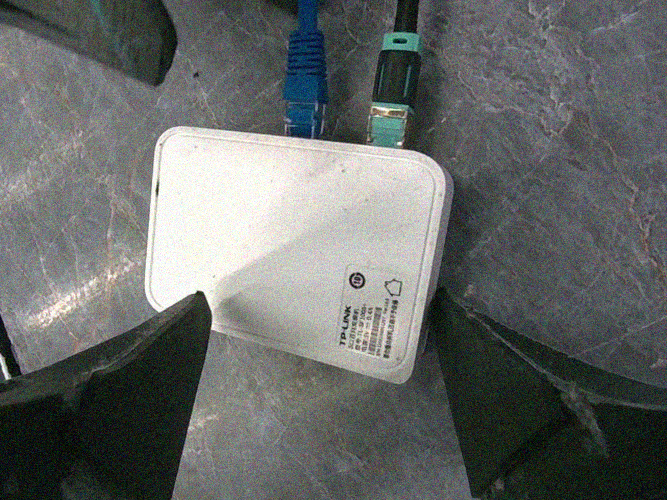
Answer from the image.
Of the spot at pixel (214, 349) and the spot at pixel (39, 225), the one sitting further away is the spot at pixel (39, 225).
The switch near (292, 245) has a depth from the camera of 0.144 m.
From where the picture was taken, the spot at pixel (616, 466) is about 0.058 m away.
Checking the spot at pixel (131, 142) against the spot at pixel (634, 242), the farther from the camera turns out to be the spot at pixel (131, 142).
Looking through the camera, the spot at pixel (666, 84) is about 0.131 m away.
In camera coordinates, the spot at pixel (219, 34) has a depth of 0.178 m.
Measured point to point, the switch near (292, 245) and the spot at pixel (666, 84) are 0.119 m apart.
